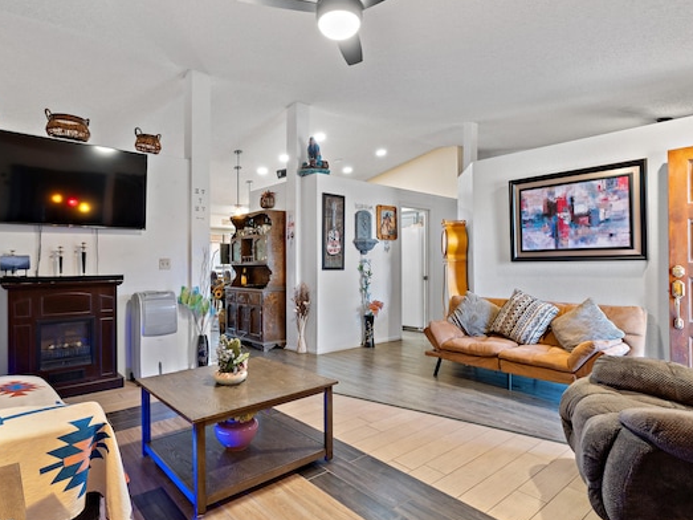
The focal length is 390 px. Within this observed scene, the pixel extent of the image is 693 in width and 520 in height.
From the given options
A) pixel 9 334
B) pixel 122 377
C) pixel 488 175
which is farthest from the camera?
pixel 488 175

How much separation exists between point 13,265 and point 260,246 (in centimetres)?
318

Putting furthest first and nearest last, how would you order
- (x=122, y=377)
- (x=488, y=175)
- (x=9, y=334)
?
1. (x=488, y=175)
2. (x=122, y=377)
3. (x=9, y=334)

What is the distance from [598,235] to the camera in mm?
4054

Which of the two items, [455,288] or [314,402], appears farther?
[455,288]

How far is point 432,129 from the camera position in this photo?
20.5 feet

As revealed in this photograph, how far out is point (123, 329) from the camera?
396cm

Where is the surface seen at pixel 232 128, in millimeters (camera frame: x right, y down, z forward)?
(-1700, -1952, 5794)

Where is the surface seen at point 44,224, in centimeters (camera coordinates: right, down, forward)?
(-275, -32, 344)

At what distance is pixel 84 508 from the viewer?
129 centimetres

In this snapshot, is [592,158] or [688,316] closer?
[688,316]

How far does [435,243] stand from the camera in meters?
7.04

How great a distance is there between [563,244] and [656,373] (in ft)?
7.80

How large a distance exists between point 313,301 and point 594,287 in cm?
319

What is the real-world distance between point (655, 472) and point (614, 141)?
353 centimetres

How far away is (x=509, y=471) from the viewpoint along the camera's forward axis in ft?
7.55

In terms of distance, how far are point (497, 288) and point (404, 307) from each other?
272cm

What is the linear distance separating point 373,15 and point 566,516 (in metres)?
3.71

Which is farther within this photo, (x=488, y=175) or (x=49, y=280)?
(x=488, y=175)

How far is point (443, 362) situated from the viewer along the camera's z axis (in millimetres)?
4762

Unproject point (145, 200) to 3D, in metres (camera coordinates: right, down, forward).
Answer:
(-2.11, -0.61, 4.01)

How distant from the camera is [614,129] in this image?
594 centimetres

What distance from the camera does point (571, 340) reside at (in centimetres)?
353
